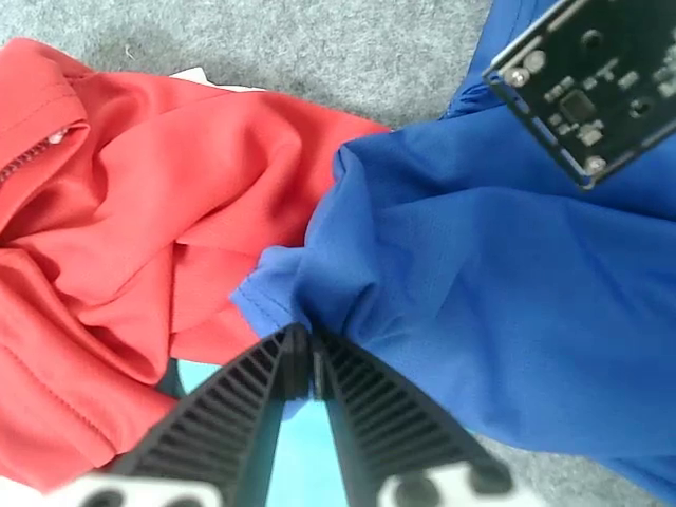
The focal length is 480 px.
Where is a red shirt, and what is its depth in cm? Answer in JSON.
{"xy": [136, 212], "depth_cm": 15.9}
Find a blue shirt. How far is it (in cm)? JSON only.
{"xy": [475, 275], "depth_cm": 16.5}
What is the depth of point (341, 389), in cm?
10.4
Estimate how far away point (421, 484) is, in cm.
7.3
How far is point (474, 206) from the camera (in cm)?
16.4
